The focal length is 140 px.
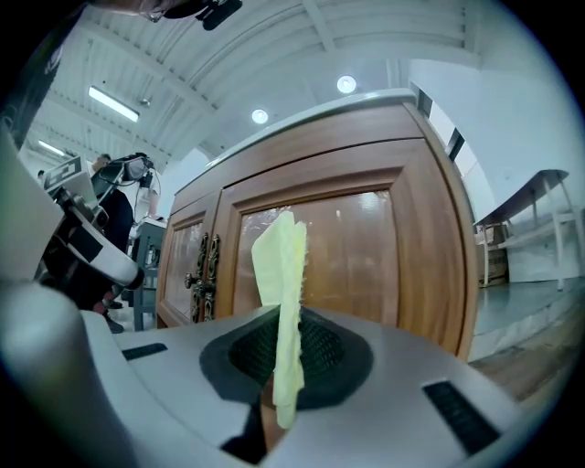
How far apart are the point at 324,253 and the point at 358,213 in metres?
0.045

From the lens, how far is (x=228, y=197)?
0.191 meters

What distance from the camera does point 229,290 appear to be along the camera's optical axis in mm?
152

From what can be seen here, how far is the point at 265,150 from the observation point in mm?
182

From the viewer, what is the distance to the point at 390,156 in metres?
0.101

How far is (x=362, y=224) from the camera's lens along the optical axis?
10.7cm

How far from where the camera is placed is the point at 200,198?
245mm

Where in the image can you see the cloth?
(283,292)

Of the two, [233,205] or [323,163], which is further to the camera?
[233,205]

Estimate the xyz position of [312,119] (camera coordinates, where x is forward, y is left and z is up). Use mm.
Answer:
(155, -27, 161)

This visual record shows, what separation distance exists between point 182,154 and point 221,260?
11.924 feet

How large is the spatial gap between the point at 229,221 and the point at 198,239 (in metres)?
0.088

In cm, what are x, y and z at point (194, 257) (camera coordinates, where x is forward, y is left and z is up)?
(21.2, 17.3, -3.7)

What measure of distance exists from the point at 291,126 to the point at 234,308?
0.255 metres

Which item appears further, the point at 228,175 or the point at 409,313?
the point at 228,175

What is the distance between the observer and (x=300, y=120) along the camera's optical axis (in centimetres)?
16.0

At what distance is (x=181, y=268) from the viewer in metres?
0.234

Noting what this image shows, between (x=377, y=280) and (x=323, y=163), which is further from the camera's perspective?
(x=323, y=163)
